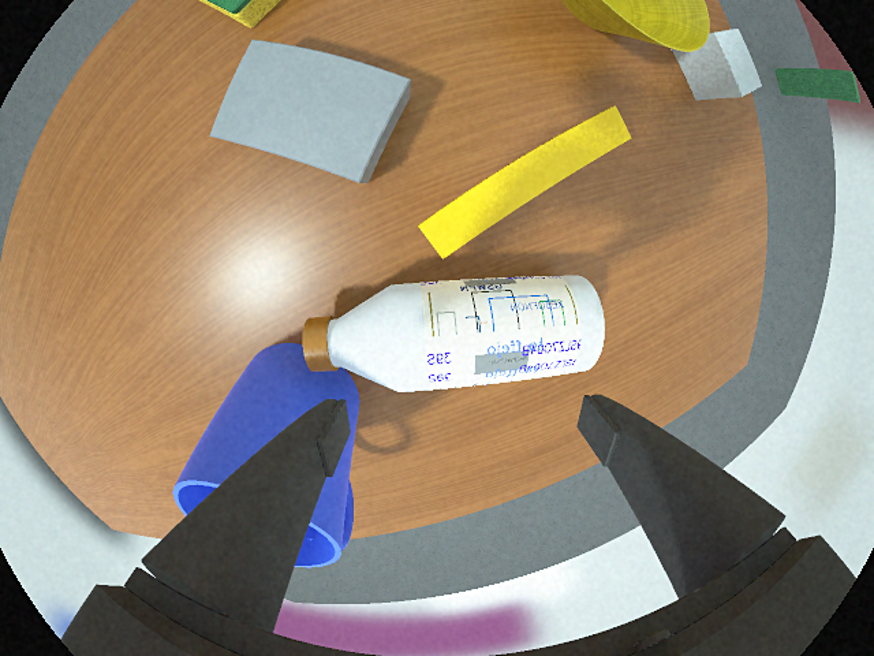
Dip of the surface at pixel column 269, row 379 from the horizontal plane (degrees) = 90
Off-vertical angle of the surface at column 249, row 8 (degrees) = 1
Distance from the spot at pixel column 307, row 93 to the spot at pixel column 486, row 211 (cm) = 11
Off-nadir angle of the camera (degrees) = 27
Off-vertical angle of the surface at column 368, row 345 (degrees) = 55
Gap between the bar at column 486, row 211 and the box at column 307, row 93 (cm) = 4
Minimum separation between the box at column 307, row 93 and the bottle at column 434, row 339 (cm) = 5
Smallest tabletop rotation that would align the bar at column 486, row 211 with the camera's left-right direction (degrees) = 35
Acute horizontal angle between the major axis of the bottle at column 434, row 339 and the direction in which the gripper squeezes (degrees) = 2
